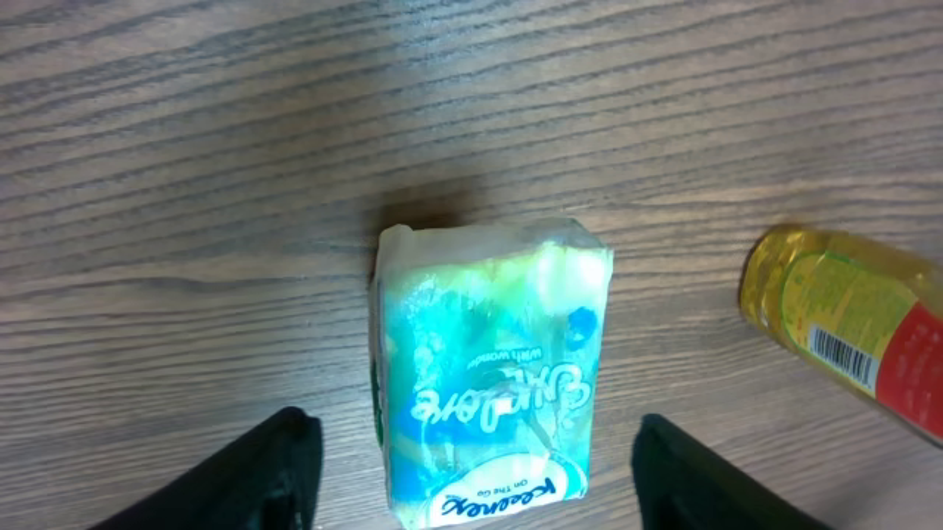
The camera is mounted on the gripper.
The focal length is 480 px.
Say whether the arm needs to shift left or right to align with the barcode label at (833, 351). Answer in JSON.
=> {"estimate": "right"}
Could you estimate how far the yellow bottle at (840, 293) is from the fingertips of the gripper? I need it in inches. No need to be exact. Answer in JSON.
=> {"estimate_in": 8}
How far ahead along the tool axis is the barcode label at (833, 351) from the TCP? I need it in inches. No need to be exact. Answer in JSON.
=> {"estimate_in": 4}
